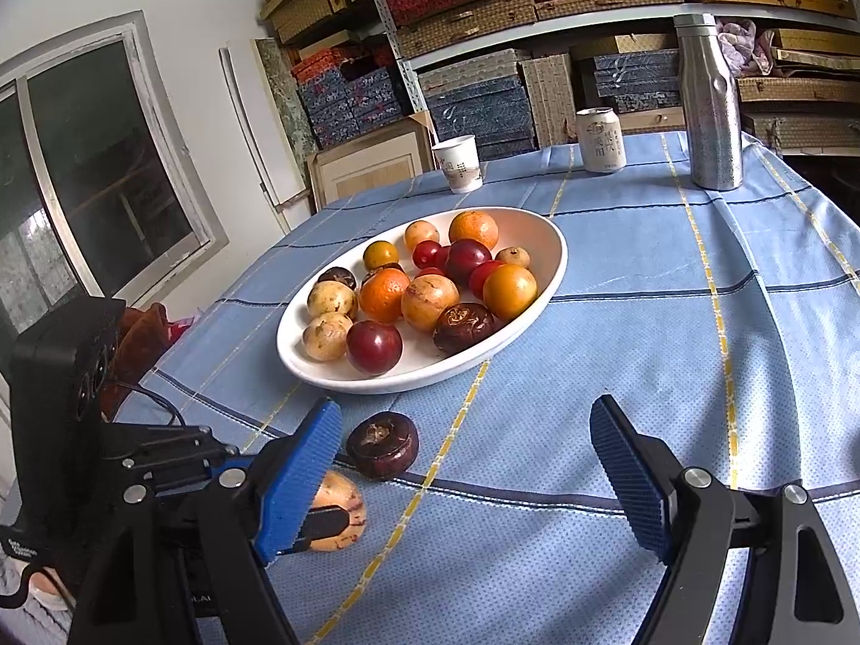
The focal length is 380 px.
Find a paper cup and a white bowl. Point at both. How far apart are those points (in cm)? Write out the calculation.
Paper cup: pixel (456, 157), depth ≈ 56.2 cm
White bowl: pixel (432, 368), depth ≈ 21.0 cm
Gap in the image plane ≈ 26.0 cm
Depth gap = 56.2 − 21.0 = 35.2 cm
Distance = √(gap in the image plane² + depth gap²) = √(26.0² + 35.2²) = 43.8 cm
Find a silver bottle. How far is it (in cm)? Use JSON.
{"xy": [709, 90], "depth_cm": 30.7}
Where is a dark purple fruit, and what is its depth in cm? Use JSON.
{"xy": [381, 446], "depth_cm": 19.2}
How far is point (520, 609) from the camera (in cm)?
11.6
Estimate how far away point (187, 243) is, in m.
1.216
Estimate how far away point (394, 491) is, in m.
0.188
